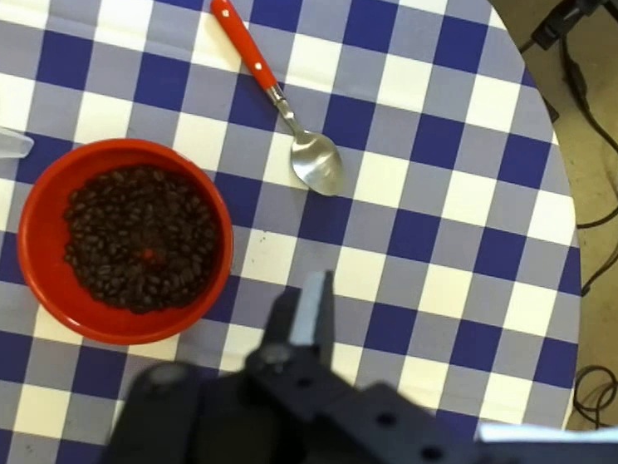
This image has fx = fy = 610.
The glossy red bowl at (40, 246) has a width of 16.1 centimetres.
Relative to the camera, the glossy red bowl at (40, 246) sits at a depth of 47.7 centimetres.
